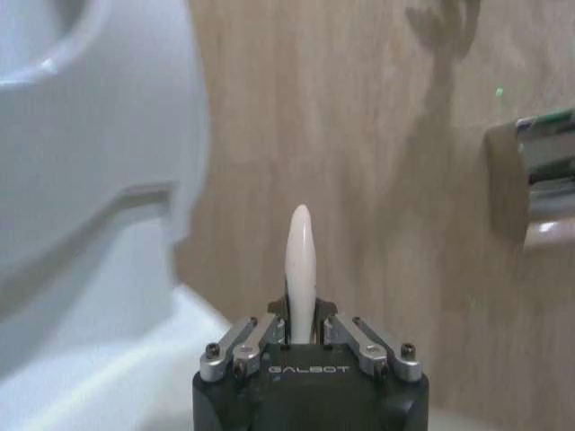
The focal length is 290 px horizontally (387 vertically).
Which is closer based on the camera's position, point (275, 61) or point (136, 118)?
point (136, 118)

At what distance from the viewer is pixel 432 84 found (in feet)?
1.58

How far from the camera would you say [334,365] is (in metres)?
0.12

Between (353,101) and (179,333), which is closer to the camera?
(179,333)

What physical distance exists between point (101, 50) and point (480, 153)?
52.7 centimetres

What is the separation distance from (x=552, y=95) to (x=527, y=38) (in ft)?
0.26

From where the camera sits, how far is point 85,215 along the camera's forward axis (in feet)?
0.59

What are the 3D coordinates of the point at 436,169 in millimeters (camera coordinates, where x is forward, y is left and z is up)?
(489, -252, 64)

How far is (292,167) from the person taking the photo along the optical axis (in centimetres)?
53.7

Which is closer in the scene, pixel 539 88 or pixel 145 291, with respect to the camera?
pixel 145 291

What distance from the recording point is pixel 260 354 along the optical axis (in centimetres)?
12.6

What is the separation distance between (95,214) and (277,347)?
137 mm

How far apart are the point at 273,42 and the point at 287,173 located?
0.598 feet

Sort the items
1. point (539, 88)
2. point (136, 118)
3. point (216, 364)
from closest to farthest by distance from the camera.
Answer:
point (216, 364)
point (136, 118)
point (539, 88)

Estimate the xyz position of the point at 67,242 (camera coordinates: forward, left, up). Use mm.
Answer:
(172, 131, -10)

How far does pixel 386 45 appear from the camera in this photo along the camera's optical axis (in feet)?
1.61

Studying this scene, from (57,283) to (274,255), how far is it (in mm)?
398

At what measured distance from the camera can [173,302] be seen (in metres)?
0.24

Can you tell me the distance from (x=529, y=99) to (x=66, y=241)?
24.14 inches

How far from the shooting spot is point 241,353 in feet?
0.41

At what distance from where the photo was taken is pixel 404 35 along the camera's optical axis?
48.6cm

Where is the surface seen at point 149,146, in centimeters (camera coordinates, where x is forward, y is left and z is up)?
(21.3, 10.2, 4.0)

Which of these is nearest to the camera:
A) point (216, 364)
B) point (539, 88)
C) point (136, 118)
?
point (216, 364)
